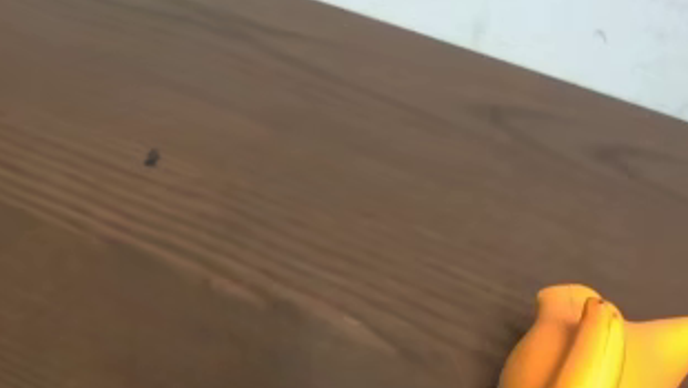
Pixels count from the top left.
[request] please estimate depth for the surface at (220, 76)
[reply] 474 millimetres
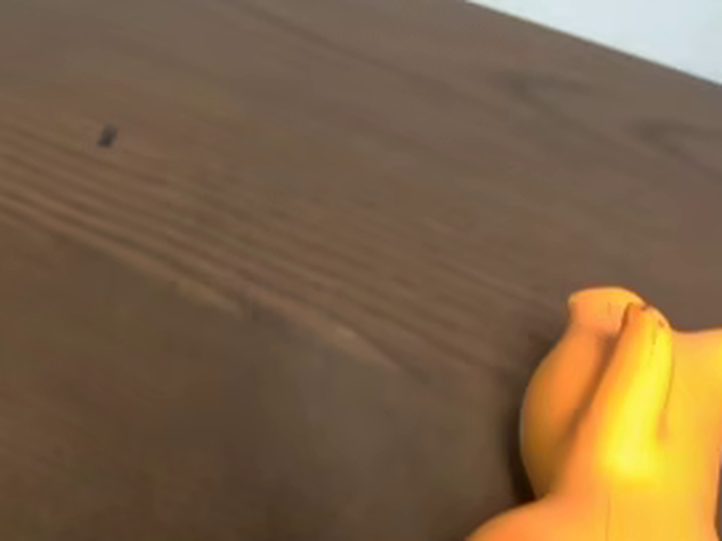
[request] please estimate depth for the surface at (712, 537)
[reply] 217 millimetres
